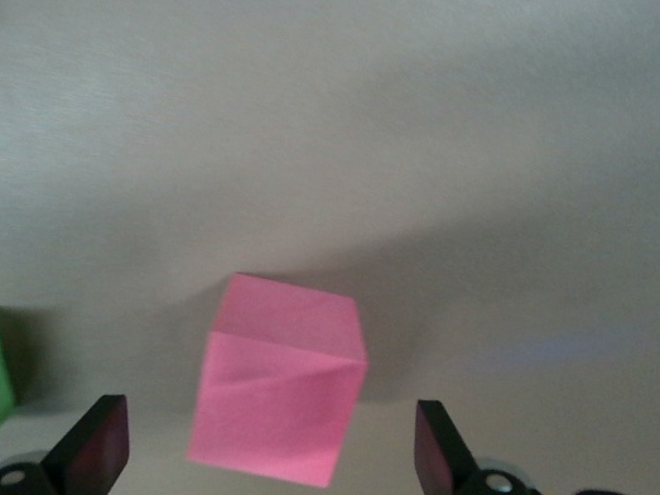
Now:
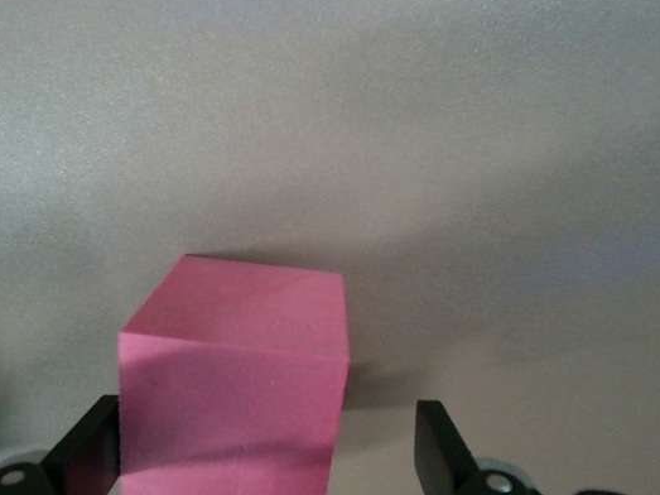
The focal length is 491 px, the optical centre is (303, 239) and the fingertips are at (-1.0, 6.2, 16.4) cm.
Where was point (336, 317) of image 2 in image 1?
[354, 331]
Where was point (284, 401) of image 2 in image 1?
[318, 389]
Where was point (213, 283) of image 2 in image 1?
[265, 298]
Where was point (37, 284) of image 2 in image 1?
[107, 276]
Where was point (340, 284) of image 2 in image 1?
[355, 307]
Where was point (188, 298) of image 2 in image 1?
[250, 309]
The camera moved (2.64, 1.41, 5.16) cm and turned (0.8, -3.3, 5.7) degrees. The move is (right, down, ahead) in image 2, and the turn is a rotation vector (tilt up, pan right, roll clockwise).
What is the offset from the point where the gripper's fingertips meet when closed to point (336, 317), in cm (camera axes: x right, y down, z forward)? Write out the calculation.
Match in image 1: (354, 331)
Lens distortion: small
Without the rotation = (354, 331) rotated by (-0.8, 3.3, -5.7) degrees = (392, 332)
Parallax in x = 392 - 336 = 56 px
Pixels from centre = 392 - 303 = 89 px
Depth = (focal length · move right - pixels from centre · move ahead) / parallax = (491 · 2.64 - 89 · 5.16) / 56 = (1296.24 - 459.24) / 56 = 837 / 56 = 14.9 cm
Right of the camera = (x - centre x) · depth / focal length = (336 - 303) · 14.9 / 491 = 1.0 cm
Down from the camera = (y - centre y) · depth / focal length = (317 - 239) · 14.9 / 491 = 2.4 cm
Offset = (right, down, depth) - fingertips = (1.0, 2.4, 14.9) - (-1.0, 6.2, 16.4) = (2.0, -3.8, -1.5) cm
Would closing now pinch that exact spot? no
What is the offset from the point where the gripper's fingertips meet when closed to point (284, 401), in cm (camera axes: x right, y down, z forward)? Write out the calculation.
Match in image 1: (318, 389)
Lens distortion: small
Without the rotation = (318, 389) rotated by (-0.8, 3.3, -5.7) degrees = (362, 394)
Parallax in x = 362 - 284 = 78 px
Pixels from centre = 362 - 303 = 59 px
Depth = (focal length · move right - pixels from centre · move ahead) / parallax = (491 · 2.64 - 59 · 5.16) / 78 = (1296.24 - 304.44) / 78 = 991.8 / 78 = 12.7 cm
Right of the camera = (x - centre x) · depth / focal length = (284 - 303) · 12.7 / 491 = -0.5 cm
Down from the camera = (y - centre y) · depth / focal length = (401 - 239) · 12.7 / 491 = 4.2 cm
Offset = (right, down, depth) - fingertips = (-0.5, 4.2, 12.7) - (-1.0, 6.2, 16.4) = (0.5, -2.0, -3.7) cm
Would closing now pinch that exact spot? no
